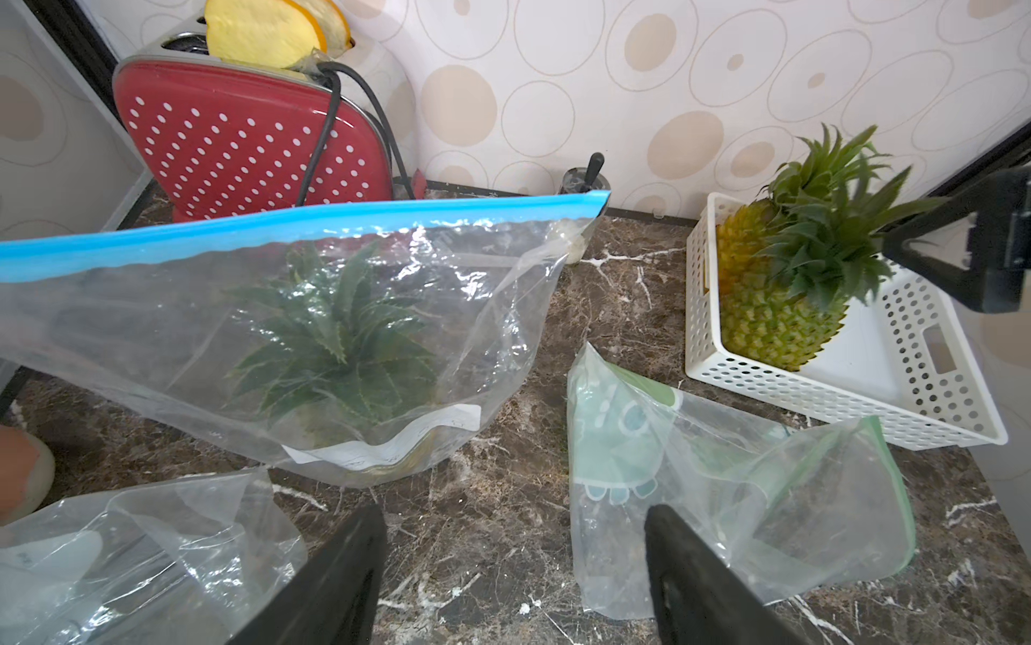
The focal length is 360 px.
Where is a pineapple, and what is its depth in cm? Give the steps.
Location: (796, 245)
Endpoints: (760, 198), (866, 300)
Apparent span = sqrt((866 - 760)**2 + (300 - 198)**2) = 147 px
True span ~ 15.5 cm
Distance = focal length * true span / apparent span = 360 * 15.5 / 147 = 38.0 cm
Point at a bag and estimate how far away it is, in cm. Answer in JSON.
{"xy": [155, 563], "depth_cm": 22.2}
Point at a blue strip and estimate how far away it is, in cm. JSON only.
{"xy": [84, 253], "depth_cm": 10.9}
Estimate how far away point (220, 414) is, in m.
0.175
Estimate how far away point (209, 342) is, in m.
0.146
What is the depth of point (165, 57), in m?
0.313
